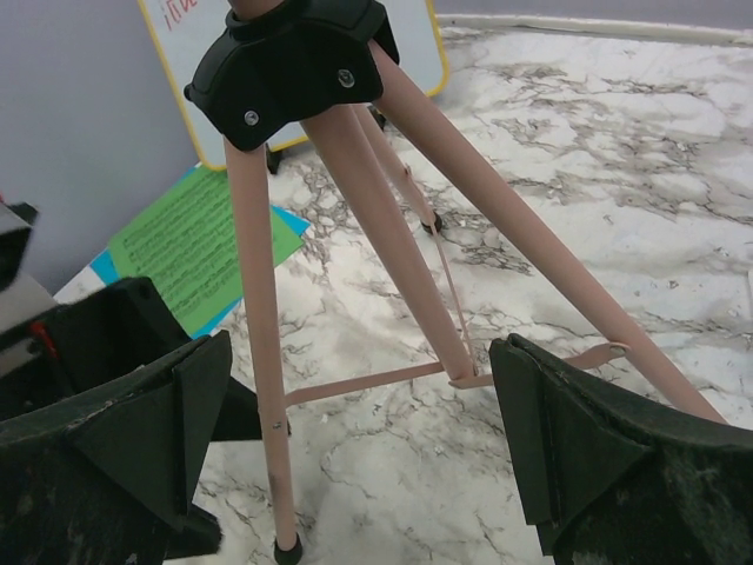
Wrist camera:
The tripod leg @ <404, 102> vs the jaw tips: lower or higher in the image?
higher
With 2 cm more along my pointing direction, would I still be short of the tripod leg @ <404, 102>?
yes
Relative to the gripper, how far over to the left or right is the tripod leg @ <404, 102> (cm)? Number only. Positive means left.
-1.3
